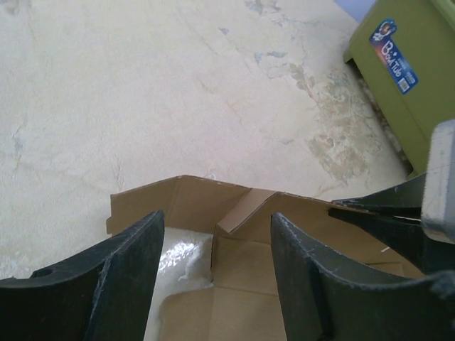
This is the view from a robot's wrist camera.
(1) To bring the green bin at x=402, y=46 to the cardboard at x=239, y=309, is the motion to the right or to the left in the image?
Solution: left
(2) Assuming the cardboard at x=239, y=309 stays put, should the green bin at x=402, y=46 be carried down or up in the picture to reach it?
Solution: down
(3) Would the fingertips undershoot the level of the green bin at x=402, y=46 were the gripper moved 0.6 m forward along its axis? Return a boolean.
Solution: false
